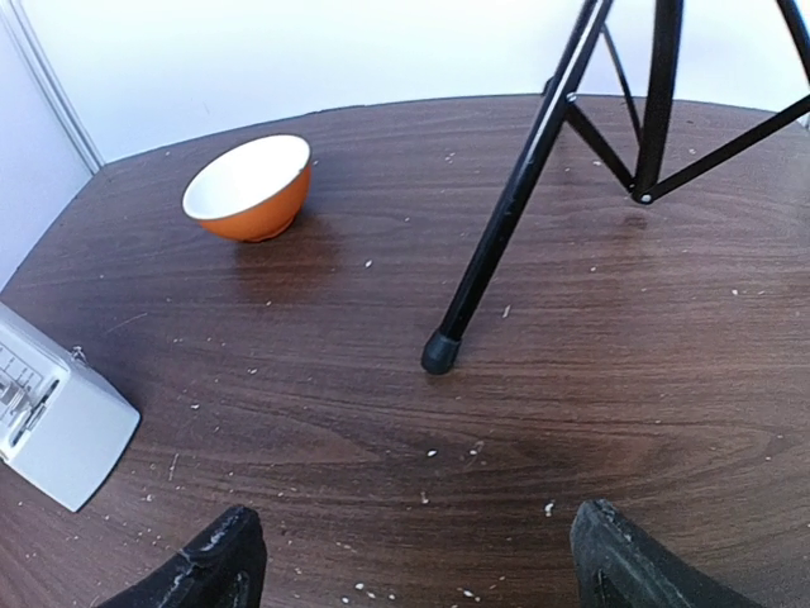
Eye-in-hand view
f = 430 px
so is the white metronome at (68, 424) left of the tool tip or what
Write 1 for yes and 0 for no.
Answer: 1
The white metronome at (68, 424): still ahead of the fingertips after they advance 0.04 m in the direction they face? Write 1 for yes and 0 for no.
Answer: 1
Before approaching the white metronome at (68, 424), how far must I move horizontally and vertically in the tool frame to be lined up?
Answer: 0.219 m to the left and 0.067 m down
